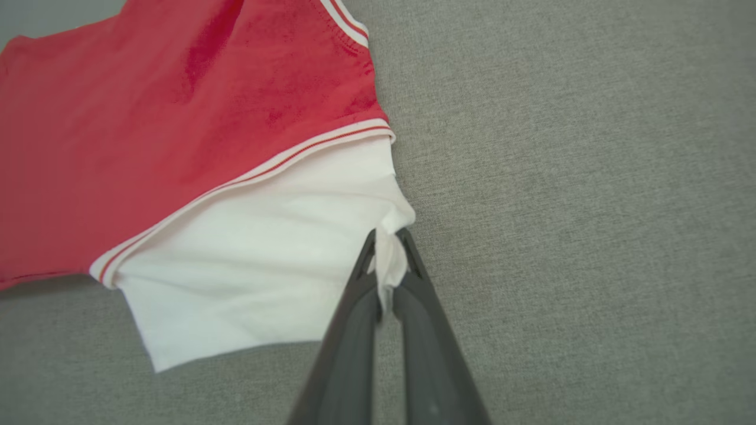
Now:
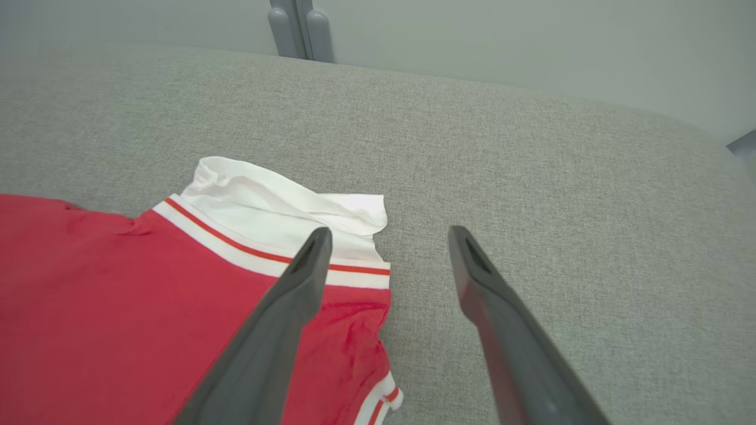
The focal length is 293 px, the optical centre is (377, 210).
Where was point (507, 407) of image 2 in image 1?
on the gripper
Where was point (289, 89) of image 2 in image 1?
out of view
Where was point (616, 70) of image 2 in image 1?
out of view
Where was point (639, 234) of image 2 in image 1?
out of view
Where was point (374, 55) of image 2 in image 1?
out of view
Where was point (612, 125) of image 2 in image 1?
out of view
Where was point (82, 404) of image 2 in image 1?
[108, 198]
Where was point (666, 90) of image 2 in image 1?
out of view
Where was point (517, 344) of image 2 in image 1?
on the gripper
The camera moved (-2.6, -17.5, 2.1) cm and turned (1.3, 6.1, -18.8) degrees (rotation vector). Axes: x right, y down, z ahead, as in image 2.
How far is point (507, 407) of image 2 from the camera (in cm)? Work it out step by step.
Same point in image 1: it moves with the camera, so can't triangulate
Estimated depth ≈ 6.2 cm
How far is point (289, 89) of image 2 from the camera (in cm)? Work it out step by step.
Same point in image 1: out of view, so can't triangulate
Estimated depth ≈ 26.6 cm
